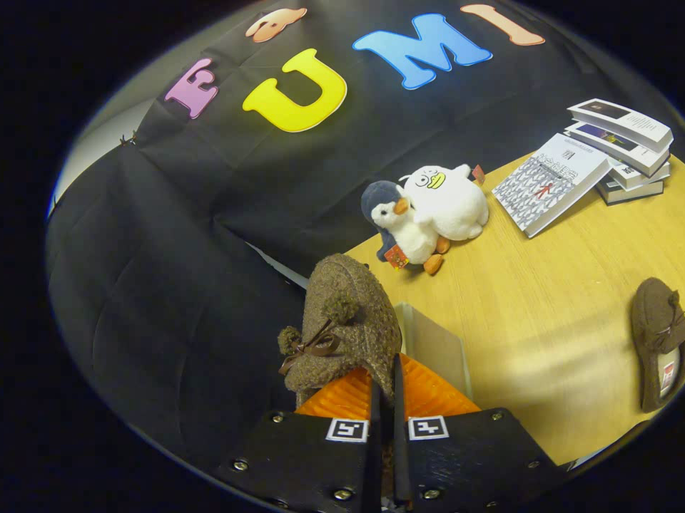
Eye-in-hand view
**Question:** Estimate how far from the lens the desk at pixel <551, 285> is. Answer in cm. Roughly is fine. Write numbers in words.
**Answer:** Twenty-five centimetres

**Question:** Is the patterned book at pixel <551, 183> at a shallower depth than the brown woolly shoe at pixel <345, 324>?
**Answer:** No

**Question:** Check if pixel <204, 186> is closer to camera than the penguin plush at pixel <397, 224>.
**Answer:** No

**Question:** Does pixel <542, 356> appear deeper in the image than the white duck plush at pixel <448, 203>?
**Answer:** No

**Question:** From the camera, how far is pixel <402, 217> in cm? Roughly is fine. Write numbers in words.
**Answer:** Forty-three centimetres

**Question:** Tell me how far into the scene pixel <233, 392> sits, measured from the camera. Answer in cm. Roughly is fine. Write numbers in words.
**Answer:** Sixty-four centimetres

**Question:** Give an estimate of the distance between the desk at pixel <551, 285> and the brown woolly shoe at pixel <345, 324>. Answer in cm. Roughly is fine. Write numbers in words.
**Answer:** Thirty-four centimetres

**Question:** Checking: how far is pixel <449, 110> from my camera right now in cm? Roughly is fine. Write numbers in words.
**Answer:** Fifty-one centimetres

